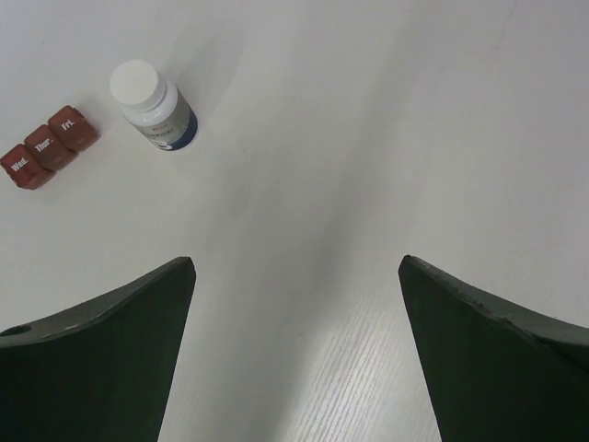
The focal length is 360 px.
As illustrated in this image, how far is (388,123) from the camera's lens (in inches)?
13.81

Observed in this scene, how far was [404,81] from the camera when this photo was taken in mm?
358

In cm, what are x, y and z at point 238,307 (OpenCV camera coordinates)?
(-5.4, 7.6, 32.6)

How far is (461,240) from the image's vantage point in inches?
12.90

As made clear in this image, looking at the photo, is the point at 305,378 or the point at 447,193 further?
the point at 447,193

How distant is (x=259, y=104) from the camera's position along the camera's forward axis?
360mm

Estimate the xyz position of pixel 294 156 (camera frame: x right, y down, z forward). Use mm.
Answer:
(-4, -65, 349)

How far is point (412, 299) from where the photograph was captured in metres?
0.13

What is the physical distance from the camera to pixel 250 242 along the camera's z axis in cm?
33.6

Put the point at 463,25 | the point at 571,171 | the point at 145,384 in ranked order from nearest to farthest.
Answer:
the point at 145,384 → the point at 571,171 → the point at 463,25

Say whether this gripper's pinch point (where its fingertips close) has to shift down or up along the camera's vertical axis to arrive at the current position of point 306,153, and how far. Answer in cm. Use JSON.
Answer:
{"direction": "up", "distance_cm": 8.4}

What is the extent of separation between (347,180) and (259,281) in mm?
124

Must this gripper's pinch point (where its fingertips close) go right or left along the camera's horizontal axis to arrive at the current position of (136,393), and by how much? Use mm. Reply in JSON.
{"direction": "left", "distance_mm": 44}

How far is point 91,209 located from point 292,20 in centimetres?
28.1

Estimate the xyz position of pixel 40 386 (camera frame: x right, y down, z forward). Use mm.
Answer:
(-46, 29, 63)

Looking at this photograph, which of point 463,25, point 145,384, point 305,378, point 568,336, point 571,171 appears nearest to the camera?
point 568,336

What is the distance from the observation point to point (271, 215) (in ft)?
1.11

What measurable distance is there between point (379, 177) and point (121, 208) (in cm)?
25.0

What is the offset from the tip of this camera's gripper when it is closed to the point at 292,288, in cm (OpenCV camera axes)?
(-0.5, 4.2, 17.7)

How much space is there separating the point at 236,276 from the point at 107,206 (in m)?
0.14

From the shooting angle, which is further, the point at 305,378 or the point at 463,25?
the point at 463,25

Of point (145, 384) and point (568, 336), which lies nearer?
point (568, 336)

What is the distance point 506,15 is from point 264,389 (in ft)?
1.44

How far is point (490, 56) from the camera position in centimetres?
35.9

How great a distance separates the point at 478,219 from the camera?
33.0 cm

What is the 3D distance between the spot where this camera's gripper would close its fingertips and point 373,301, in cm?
19.2

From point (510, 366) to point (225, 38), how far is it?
39.5 cm
